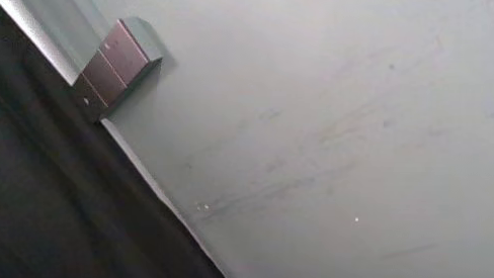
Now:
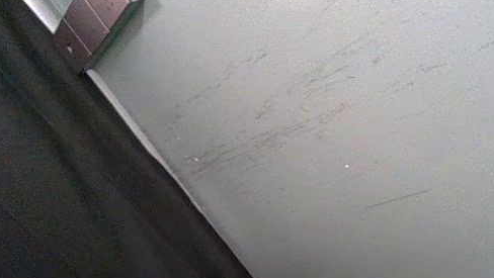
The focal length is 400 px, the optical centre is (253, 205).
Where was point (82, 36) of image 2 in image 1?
[99, 90]
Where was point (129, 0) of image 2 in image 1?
[147, 59]
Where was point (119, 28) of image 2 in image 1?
[136, 84]
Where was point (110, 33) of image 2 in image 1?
[127, 88]
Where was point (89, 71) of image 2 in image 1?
[104, 120]
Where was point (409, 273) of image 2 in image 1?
out of view
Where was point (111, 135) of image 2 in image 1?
[123, 182]
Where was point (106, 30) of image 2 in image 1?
[124, 85]
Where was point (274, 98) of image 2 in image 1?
[286, 153]
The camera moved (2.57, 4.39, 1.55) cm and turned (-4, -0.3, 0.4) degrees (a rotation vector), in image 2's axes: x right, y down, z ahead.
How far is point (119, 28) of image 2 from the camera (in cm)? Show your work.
Same point in image 1: (136, 84)
Lens distortion: small
Corrected for the turn = (136, 84) rotated by (4, 0.3, -0.4) degrees = (135, 54)
Shift in y = 54 - 28 = 26 px
Pixels from centre = 54 - 205 = -151 px
Depth = (focal length * move down - pixels from centre * move ahead) / shift = (400 * 4.39 - (-151) * 1.55) / 26 = (1756 - (-234.05)) / 26 = 1990.05 / 26 = 76.5 cm
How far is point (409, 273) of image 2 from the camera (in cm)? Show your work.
Same point in image 1: out of view, so can't triangulate
Estimated depth: about 78.1 cm
